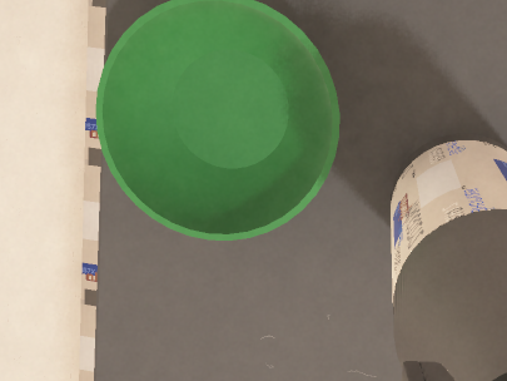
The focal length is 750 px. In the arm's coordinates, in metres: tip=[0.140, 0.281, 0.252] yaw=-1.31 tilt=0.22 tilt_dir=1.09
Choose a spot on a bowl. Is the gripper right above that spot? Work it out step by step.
Bowl: pixel (217, 117)
Spot straight below the gripper: (316, 121)
Error right in the image ~ -0.047 m
Error up in the image ~ -0.001 m
Image right, in the arm's axes = (cos(yaw), sin(yaw)) = (cos(-1.31), sin(-1.31)) = (0.258, -0.966)
Image up, in the arm's axes = (-sin(yaw), cos(yaw)) = (0.966, 0.258)
Move = error right * image right + error up * image up = -0.047 * (0.258, -0.966) + (-0.001) * (0.966, 0.258) = (-0.013, 0.045) m
Goal = tip + move = (0.140, 0.281) + (-0.013, 0.045) = (0.127, 0.326) m
Length of the move = sqrt((-0.013)**2 + 0.045**2) = 0.047 m
Lined up (within 0.02 m)? 0.047 >= 0.02, so no
